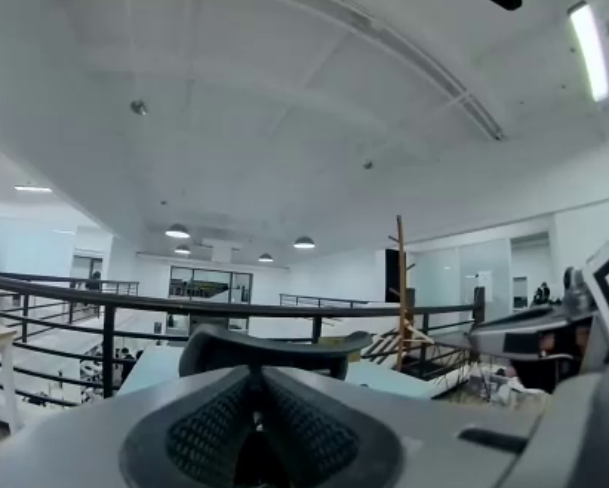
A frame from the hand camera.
more distant: the spot at (236,143) or the spot at (439,120):
spot at (236,143)
more distant: the spot at (396,132) or the spot at (420,298):
spot at (420,298)
more distant: the spot at (381,180) or the spot at (409,95):
spot at (381,180)
straight-line distance the spot at (420,298) to the spot at (61,214) (meters):
10.42
3D distance between the spot at (396,132) and the spot at (409,95) (meters):
0.84
estimated depth of the spot at (61,214) (meters):
3.84
